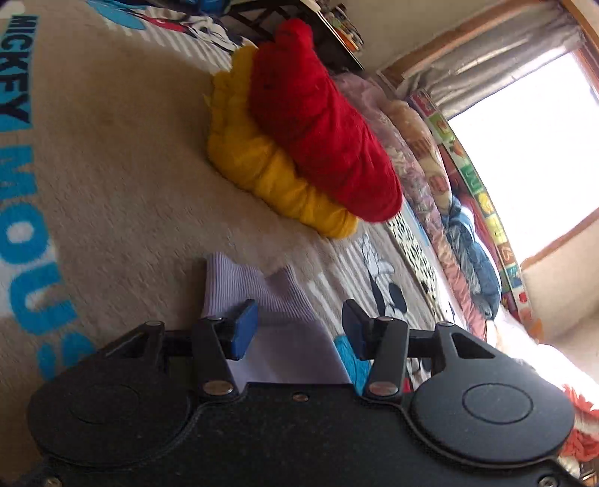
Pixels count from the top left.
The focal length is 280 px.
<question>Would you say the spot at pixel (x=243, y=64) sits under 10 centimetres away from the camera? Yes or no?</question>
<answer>No.</answer>
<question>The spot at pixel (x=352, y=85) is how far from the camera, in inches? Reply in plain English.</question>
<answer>The spot at pixel (x=352, y=85) lies at roughly 44.3 inches from the camera.</answer>
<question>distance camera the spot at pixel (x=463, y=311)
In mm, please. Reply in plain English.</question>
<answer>The distance from the camera to the spot at pixel (x=463, y=311) is 1071 millimetres.</answer>
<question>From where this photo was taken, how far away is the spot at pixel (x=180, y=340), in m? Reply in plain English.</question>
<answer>The depth of the spot at pixel (x=180, y=340) is 0.085 metres.</answer>
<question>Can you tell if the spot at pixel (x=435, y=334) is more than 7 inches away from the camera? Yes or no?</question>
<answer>No.</answer>
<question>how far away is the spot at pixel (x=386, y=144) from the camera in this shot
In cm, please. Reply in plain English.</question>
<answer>The camera sees the spot at pixel (x=386, y=144) at a depth of 108.4 centimetres.</answer>
